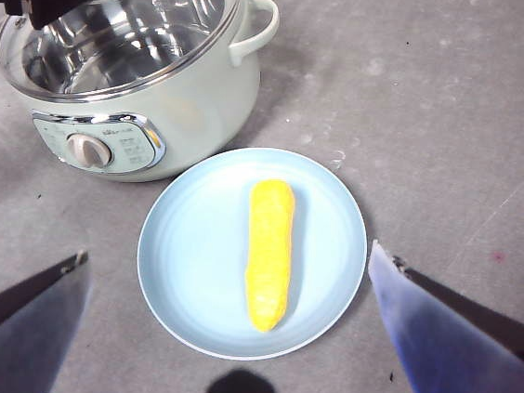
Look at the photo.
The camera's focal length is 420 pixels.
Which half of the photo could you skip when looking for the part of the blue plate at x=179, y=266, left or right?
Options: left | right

right

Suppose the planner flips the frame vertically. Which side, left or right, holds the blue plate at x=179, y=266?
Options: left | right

left

